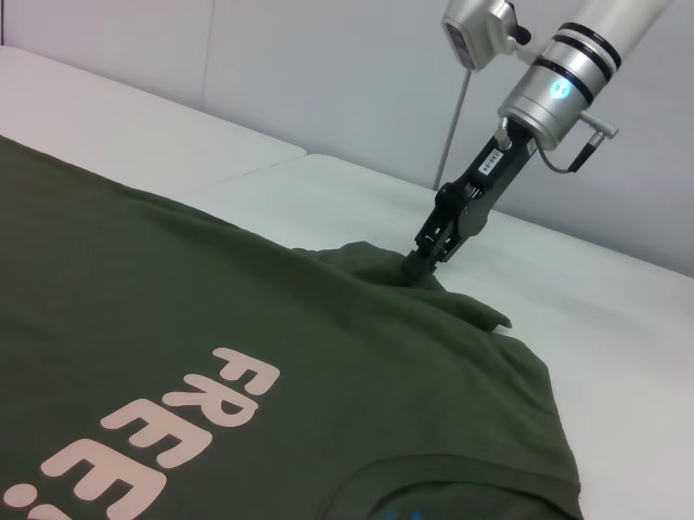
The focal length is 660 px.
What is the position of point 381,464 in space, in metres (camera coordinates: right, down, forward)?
(0.022, 0.107, 0.355)

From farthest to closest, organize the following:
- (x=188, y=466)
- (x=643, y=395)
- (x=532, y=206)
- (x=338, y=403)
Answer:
1. (x=532, y=206)
2. (x=643, y=395)
3. (x=338, y=403)
4. (x=188, y=466)

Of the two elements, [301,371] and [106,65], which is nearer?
[301,371]

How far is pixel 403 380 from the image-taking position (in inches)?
17.00

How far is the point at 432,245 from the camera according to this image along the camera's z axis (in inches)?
21.64

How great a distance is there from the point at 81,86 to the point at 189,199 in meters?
0.417

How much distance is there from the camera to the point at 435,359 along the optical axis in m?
0.461

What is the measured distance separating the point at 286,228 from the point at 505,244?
253 millimetres

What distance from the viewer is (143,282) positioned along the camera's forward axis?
0.479 metres

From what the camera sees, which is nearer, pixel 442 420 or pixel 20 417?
pixel 20 417

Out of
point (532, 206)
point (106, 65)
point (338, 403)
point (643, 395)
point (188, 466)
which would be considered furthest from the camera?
point (106, 65)

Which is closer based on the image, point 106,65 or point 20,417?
point 20,417

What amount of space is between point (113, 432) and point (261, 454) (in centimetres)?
7.5

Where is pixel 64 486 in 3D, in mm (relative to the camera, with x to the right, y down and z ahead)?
(-123, 100, 298)

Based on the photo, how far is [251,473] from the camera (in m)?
0.330

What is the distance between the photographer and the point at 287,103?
910 millimetres

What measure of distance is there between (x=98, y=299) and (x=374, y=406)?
198 millimetres

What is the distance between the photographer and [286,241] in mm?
608

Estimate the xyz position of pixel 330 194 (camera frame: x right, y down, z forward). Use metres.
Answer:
(-0.011, -0.080, 0.757)

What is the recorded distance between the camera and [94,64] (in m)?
1.019

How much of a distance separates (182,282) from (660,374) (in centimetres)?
37.8

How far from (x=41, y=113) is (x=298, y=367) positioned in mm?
556

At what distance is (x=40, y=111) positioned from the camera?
0.803 meters
